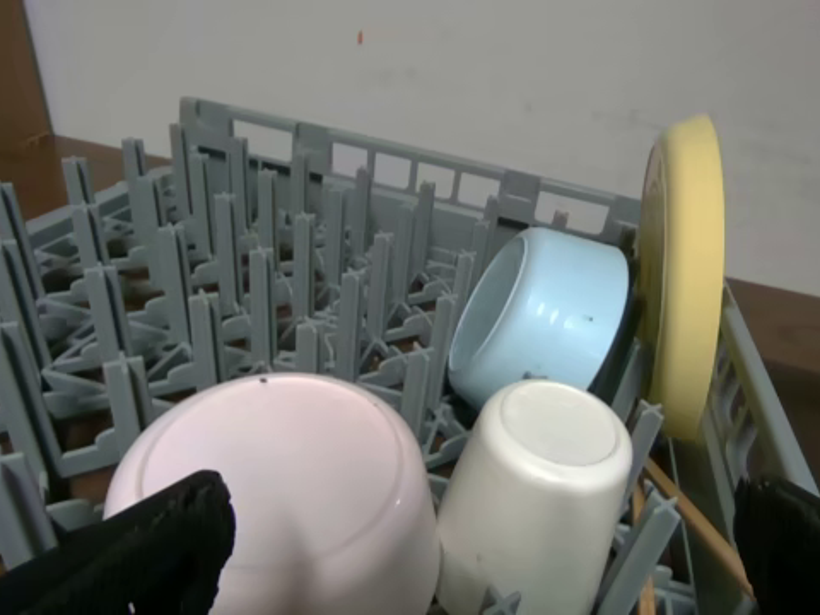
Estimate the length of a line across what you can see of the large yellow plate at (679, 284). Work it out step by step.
Real size ≈ 15.7 cm
Edges: (680, 123), (680, 438)
Size in the image = 438 - 123 = 315 px
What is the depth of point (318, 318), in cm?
38.5
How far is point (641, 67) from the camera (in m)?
0.525
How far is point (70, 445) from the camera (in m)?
0.281
